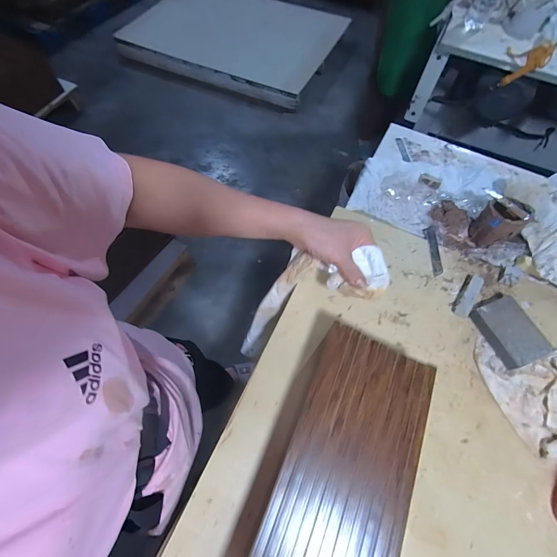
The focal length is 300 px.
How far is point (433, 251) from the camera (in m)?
0.538
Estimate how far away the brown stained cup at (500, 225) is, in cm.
53.1
